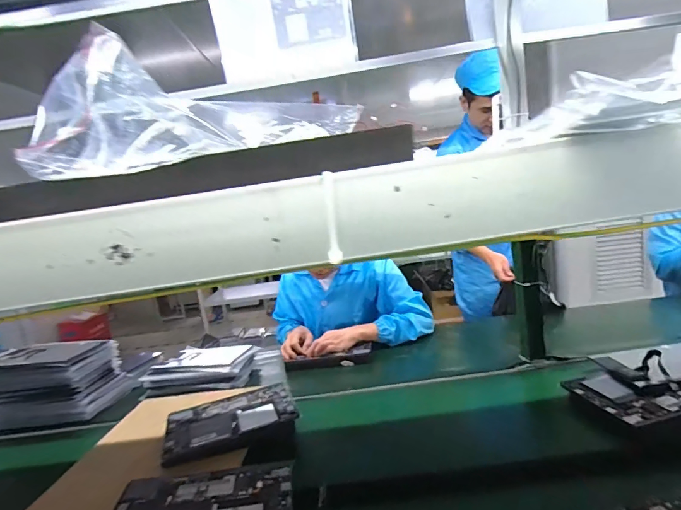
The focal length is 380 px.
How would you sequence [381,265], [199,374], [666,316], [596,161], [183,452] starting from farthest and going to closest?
[666,316], [381,265], [199,374], [183,452], [596,161]

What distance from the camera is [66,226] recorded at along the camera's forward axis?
21.2 cm

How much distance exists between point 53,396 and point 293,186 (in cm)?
110.5

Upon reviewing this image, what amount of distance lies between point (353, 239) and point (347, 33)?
79.5 cm

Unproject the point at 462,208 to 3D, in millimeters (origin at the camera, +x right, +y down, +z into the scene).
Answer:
(68, -26, 211)

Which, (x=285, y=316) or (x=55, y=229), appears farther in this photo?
(x=285, y=316)

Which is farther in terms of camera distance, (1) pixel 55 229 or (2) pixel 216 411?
(2) pixel 216 411

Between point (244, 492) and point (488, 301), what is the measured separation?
1.191 meters

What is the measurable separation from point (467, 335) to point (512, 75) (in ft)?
2.943

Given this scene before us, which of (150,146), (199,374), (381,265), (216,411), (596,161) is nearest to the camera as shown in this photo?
(596,161)

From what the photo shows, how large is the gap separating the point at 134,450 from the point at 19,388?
0.484 metres

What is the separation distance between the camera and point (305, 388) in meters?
1.068

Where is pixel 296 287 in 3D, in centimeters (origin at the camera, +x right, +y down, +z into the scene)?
(-15.2, 11.6, 133.5)

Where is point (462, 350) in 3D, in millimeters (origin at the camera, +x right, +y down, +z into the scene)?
(362, 282, 1119)

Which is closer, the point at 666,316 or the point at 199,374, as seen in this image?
the point at 199,374

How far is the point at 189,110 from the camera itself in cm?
34.7

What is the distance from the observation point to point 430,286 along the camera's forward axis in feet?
9.536

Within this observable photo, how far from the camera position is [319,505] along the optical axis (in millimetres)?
578

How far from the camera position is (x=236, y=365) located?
1.004m

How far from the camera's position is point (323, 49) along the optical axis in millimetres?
851

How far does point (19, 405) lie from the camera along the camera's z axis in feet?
3.223

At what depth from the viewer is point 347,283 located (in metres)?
1.258

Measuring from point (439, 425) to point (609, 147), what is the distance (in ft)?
2.525
